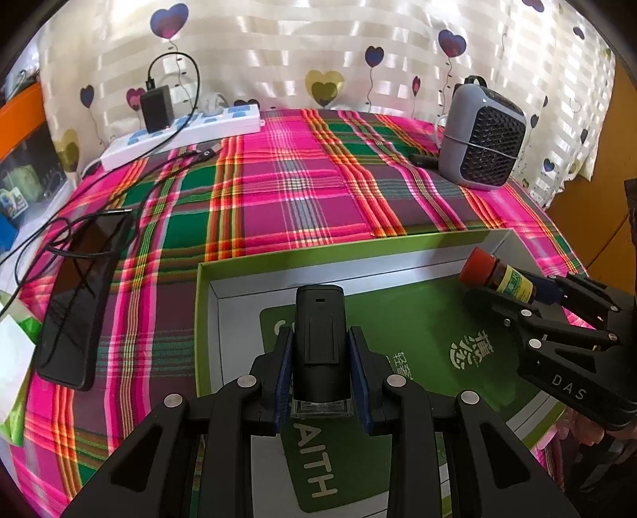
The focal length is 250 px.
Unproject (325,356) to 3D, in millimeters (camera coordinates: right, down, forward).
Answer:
(3, 37, 102)

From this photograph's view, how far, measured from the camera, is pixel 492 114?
0.559ft

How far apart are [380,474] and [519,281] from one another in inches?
5.54

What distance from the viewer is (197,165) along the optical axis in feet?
0.77

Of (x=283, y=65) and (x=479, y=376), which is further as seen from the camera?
(x=283, y=65)

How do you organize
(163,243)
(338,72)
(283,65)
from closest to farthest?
(163,243) → (283,65) → (338,72)

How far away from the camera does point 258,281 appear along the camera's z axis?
0.13 m

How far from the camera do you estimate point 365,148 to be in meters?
0.28

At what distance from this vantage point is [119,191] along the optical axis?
0.679 ft

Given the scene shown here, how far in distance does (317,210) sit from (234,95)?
31.0 cm

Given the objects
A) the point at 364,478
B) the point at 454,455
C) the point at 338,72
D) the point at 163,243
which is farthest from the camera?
the point at 338,72

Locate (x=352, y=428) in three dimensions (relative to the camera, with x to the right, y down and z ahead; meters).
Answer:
(0.017, 0.078, 0.103)

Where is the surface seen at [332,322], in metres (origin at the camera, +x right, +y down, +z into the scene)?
(0.007, 0.024, 0.113)

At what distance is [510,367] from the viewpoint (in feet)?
0.41

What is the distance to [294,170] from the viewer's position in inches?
9.13

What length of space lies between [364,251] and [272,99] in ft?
1.21

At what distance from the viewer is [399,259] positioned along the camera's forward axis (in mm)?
151

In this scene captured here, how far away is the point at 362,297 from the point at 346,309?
0.01m

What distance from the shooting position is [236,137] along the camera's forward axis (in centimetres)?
28.1

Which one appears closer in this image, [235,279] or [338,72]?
[235,279]

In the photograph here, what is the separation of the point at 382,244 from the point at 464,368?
94 millimetres

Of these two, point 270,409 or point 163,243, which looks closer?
point 270,409

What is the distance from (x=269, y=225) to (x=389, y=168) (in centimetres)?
15.5
